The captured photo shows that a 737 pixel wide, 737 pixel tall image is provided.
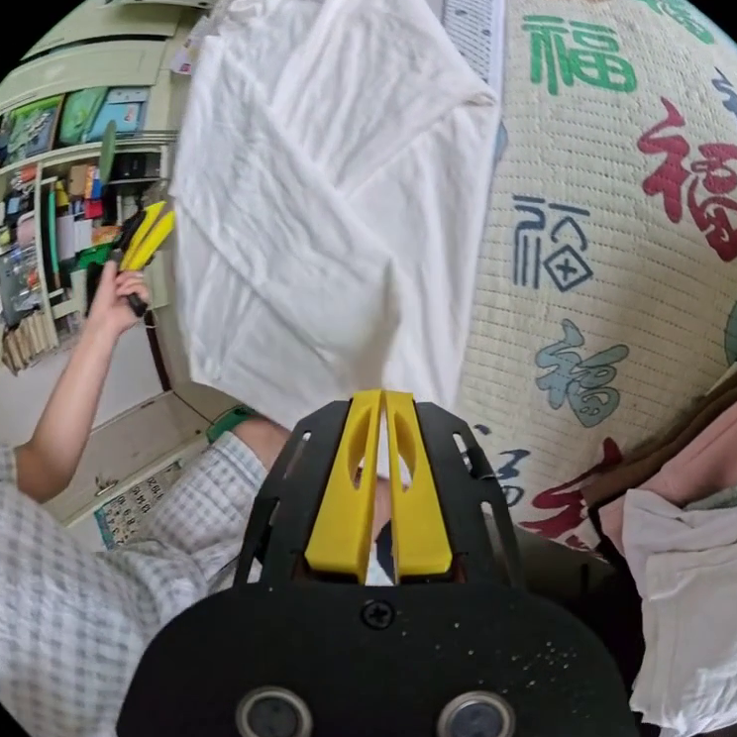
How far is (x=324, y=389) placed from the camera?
0.37 meters

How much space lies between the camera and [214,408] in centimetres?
214.7

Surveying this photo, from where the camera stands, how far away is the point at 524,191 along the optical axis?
0.19 metres

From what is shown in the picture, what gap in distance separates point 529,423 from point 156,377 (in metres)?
3.48

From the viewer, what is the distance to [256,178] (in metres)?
0.31

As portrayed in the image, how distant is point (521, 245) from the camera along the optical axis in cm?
20.9

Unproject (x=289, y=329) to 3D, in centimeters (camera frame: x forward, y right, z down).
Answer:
(36.8, -10.6, -5.4)

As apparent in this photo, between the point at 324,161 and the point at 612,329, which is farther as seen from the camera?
the point at 324,161

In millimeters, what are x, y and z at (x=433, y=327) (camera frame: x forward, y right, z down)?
(266, 62, -41)

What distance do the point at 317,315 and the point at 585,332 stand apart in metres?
0.28

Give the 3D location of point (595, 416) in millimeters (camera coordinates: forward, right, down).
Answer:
(212, 220, 40)

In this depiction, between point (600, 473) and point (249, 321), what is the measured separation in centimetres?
50.9

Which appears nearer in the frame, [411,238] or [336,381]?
[411,238]

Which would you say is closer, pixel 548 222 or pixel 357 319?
pixel 548 222

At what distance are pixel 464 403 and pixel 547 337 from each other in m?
0.12

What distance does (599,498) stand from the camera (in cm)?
20.3

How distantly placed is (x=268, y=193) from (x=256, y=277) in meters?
0.11

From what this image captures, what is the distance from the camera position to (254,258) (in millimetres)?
355

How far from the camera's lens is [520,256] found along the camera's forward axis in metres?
0.21

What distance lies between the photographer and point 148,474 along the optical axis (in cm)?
168.5

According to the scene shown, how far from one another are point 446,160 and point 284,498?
10.57 inches

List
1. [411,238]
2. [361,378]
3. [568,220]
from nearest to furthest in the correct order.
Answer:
[568,220] < [411,238] < [361,378]

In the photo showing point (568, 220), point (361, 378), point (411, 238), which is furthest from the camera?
point (361, 378)
